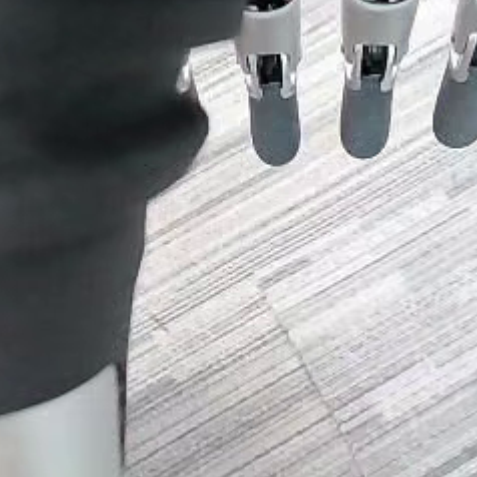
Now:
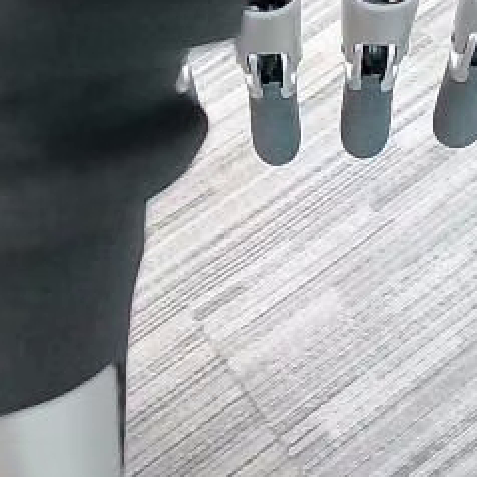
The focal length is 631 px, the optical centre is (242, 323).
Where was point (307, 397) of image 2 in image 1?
[364, 377]
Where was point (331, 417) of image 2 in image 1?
[386, 399]
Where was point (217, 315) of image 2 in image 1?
[280, 286]
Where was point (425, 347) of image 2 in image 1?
out of view
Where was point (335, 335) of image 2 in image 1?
[398, 320]
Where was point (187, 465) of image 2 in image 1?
[236, 433]
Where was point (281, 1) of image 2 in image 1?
on the gripper
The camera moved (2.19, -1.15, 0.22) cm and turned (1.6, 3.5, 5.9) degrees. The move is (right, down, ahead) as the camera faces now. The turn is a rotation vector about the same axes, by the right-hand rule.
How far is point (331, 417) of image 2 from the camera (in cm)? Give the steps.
Same point in image 1: (386, 399)
Lens distortion: small
With the camera's turn undone = (386, 399) rotated by (-1.6, -3.5, -5.9) degrees = (354, 403)
Parallax in x = 354 - 331 = 23 px
Pixels from centre = 354 - 242 = 112 px
Depth = (focal length × move right - pixels from centre × move ahead) / parallax = (631 × 2.19 - 112 × 0.22) / 23 = (1381.89 - 24.64) / 23 = 1357.25 / 23 = 59.0 cm
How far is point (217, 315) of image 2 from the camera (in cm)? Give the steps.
Same point in image 1: (280, 286)
Lens distortion: small
With the camera's turn undone = (280, 286) rotated by (-1.6, -3.5, -5.9) degrees = (238, 302)
Parallax in x = 238 - 217 = 21 px
Pixels from centre = 238 - 242 = -4 px
Depth = (focal length × move right - pixels from centre × move ahead) / parallax = (631 × 2.19 - (-4) × 0.22) / 21 = (1381.89 - (-0.88)) / 21 = 1382.77 / 21 = 65.8 cm
